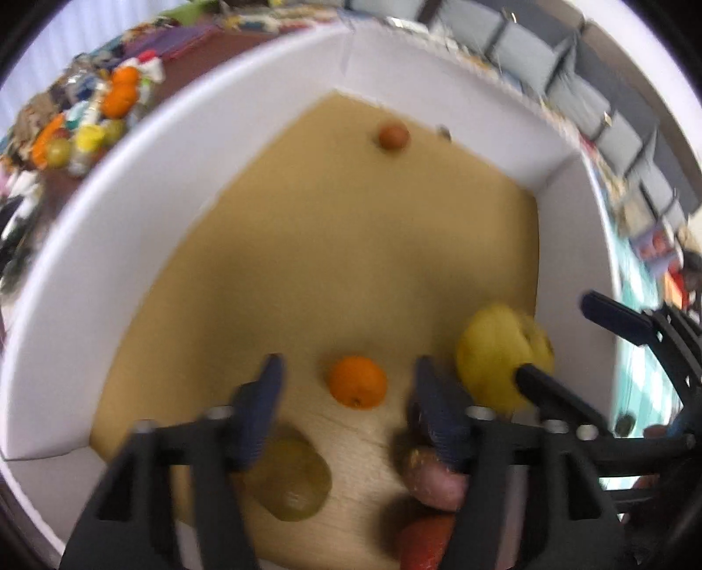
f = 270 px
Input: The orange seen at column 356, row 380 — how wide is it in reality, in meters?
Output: About 0.033 m.
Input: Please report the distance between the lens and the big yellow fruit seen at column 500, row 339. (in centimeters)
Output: About 13.6 cm.
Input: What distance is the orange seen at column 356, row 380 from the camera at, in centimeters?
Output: About 14.0 cm.
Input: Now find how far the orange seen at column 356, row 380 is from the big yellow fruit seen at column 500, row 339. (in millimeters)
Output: About 85 mm.
